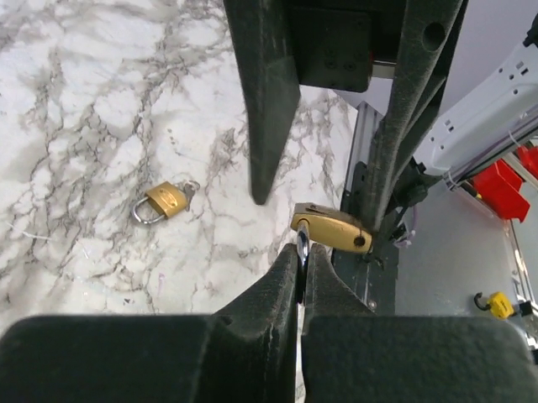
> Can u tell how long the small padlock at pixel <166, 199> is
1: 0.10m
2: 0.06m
2
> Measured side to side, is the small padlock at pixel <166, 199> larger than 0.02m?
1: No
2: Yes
2
